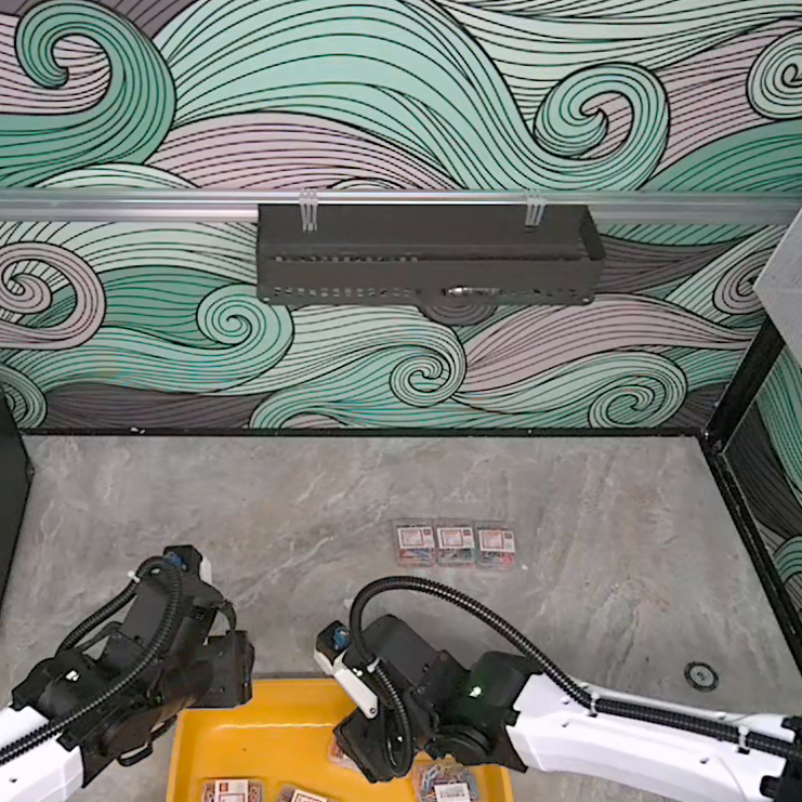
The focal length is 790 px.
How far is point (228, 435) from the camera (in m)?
1.238
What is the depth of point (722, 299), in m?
1.104
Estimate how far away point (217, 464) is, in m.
1.205
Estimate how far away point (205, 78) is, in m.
0.877
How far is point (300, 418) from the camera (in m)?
1.254
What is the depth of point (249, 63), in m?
0.866
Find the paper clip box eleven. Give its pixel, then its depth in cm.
(415, 543), 106.7 cm
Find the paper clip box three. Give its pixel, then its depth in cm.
(456, 544), 107.4 cm
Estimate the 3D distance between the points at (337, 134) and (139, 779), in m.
0.769
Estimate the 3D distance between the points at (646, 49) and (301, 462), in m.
0.673
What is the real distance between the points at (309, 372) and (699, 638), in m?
0.648
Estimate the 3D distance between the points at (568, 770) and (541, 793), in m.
0.345
